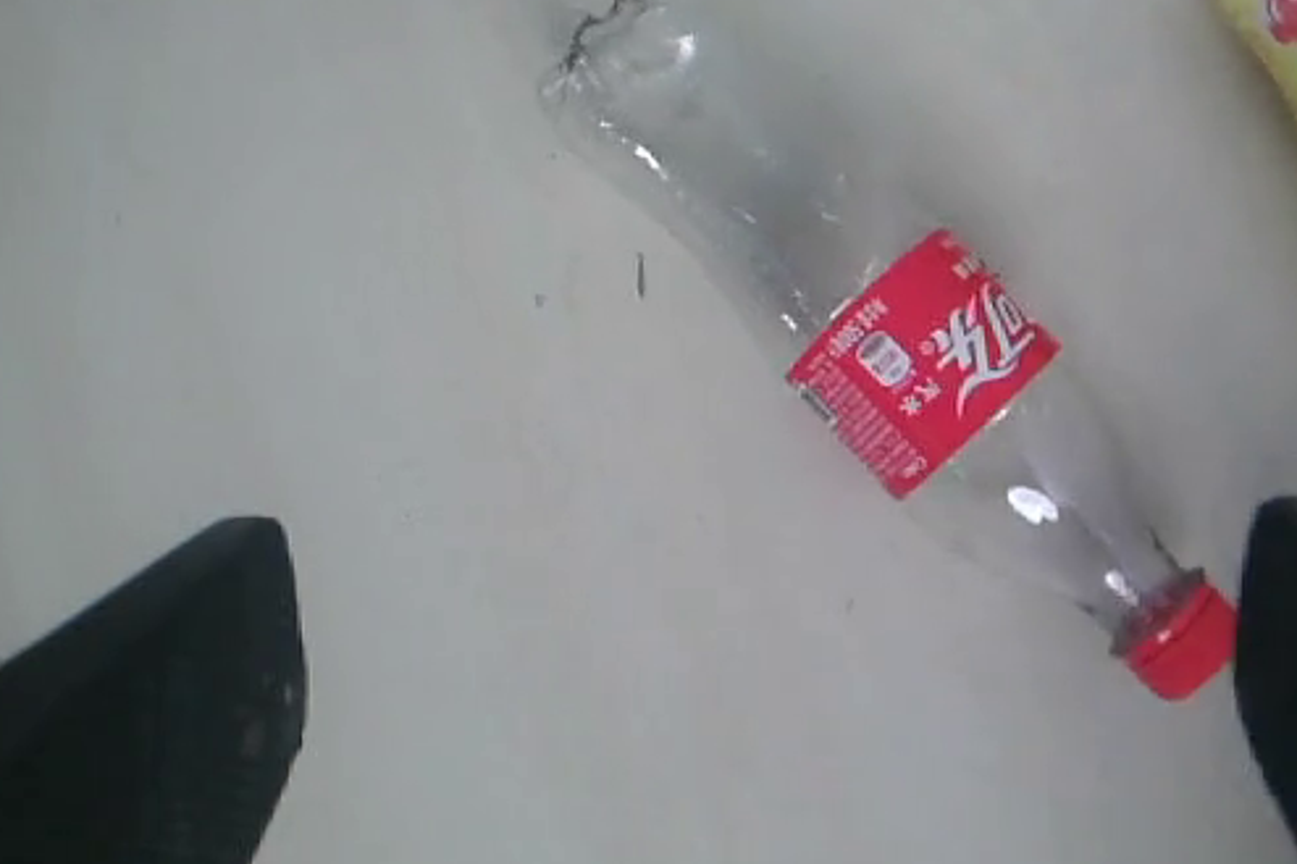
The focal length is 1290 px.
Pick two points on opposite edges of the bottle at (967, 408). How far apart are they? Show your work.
Actual size ≈ 26.5 cm
Edge pixels: (585, 21), (1221, 666)
Apparent size = √((1221 - 585)² + (666 - 21)²) = 906 px
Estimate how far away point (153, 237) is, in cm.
40.9
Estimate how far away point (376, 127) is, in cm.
41.5
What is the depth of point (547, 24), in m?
0.421
